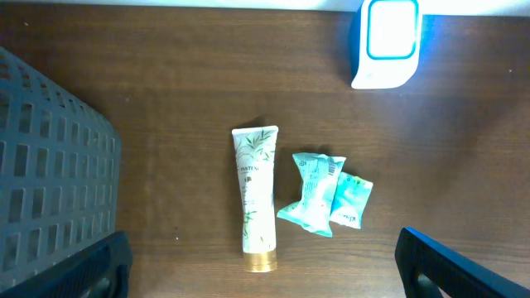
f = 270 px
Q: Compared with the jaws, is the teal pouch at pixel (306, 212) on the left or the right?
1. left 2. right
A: 2
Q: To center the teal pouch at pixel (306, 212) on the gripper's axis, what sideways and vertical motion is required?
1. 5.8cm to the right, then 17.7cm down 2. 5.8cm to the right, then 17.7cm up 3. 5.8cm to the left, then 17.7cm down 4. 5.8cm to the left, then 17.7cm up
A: 1
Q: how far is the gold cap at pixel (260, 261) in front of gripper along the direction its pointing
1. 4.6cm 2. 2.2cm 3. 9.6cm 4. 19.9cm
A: 4
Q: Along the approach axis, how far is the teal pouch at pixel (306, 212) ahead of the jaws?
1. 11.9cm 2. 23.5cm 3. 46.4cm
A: 2
